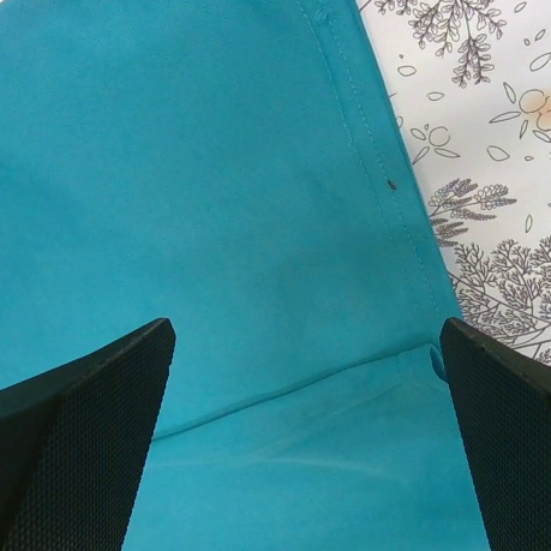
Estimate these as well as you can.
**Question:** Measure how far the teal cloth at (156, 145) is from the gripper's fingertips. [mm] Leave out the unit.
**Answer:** 121

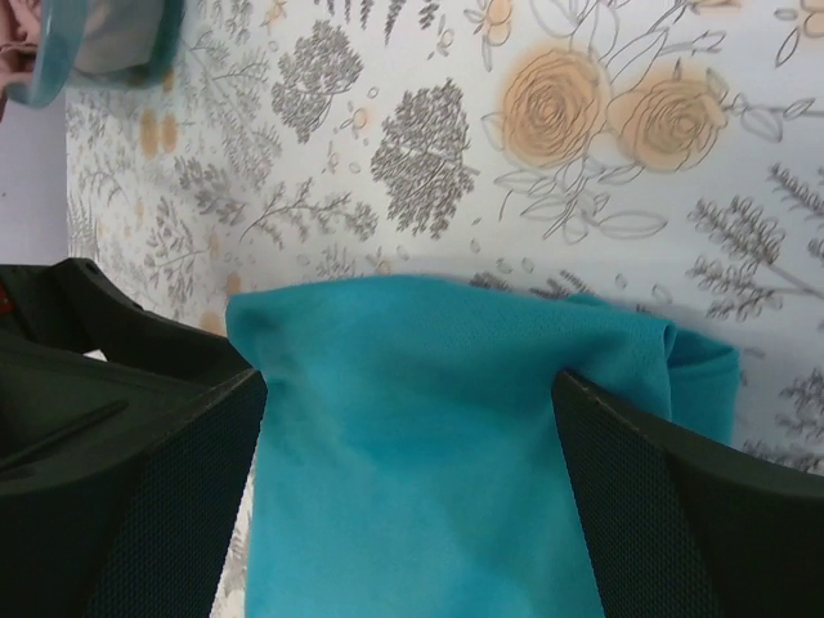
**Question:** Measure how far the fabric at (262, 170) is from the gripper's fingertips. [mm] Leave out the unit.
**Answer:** 202

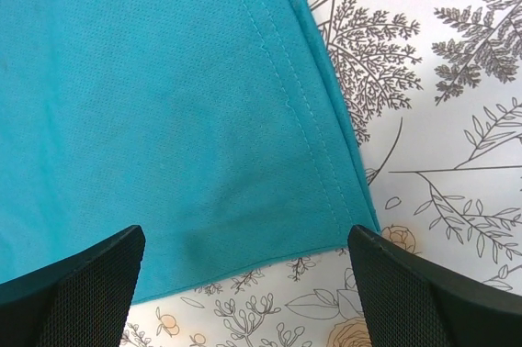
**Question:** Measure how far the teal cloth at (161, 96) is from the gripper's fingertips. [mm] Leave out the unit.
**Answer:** 76

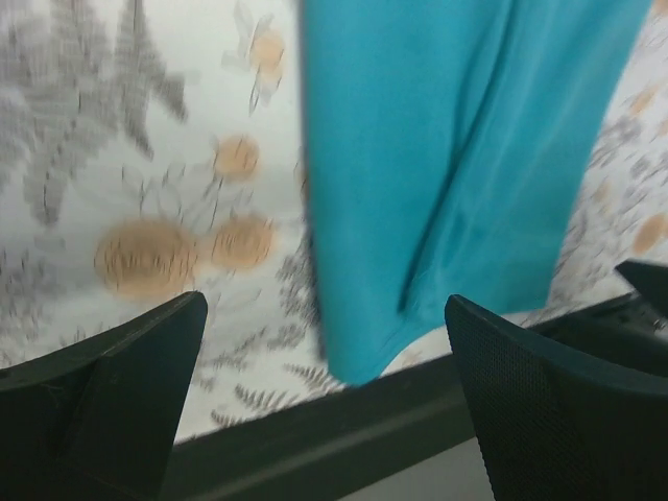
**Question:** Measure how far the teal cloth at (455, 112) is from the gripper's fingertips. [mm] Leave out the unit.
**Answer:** 122

